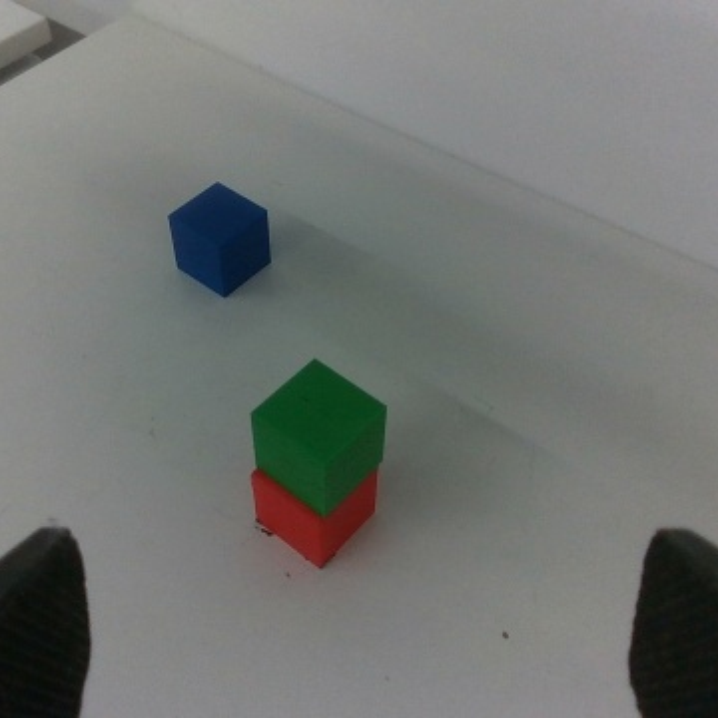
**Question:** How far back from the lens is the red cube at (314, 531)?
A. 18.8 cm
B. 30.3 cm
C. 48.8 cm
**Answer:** C

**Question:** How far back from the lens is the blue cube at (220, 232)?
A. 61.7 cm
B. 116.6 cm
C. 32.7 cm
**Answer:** A

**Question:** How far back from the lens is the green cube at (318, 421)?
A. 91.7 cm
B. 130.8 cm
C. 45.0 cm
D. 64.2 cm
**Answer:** C

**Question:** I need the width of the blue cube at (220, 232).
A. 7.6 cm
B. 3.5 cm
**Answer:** A

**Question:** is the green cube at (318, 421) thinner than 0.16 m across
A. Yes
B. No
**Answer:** A

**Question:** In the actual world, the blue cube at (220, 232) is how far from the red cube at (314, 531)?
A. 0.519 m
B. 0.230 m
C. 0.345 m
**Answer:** B

